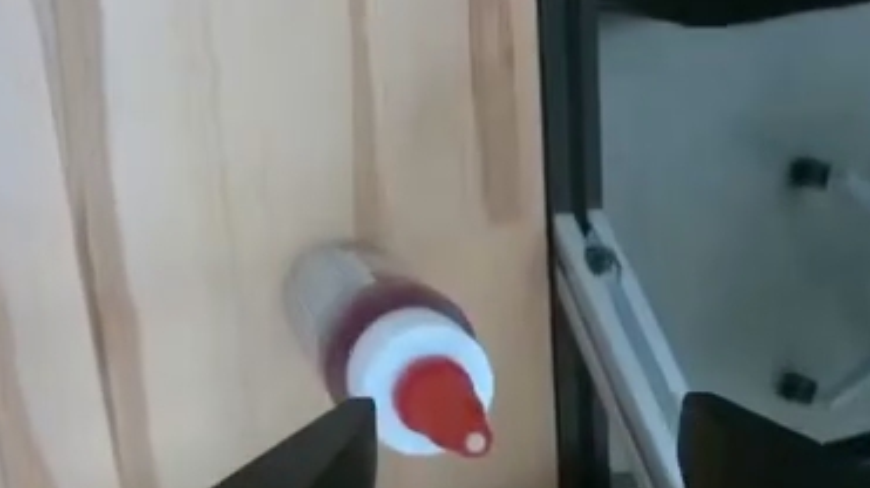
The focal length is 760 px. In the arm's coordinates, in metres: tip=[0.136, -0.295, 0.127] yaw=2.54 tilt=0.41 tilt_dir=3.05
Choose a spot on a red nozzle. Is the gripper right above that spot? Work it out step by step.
Red nozzle: at (442, 409)
Where the gripper would land: (444, 362)
Gap right in the image ≈ -0.002 m
Gap up in the image ≈ -0.008 m
Image right, in the arm's axes = (cos(yaw), sin(yaw)) = (cos(2.54), sin(2.54)) = (-0.824, 0.566)
Image up, in the arm's axes = (-sin(yaw), cos(yaw)) = (-0.566, -0.824)
Move = gap right · image right + gap up · image up = -0.002 · (-0.824, 0.566) + (-0.008) · (-0.566, -0.824) = (0.006, 0.005) m
Goal = tip + move = (0.136, -0.295) + (0.006, 0.005) = (0.142, -0.290) m
Length of the move = √(0.006² + 0.005²) = 0.008 m
Lined up (within 0.02 m)? 0.008 < 0.02, so yes
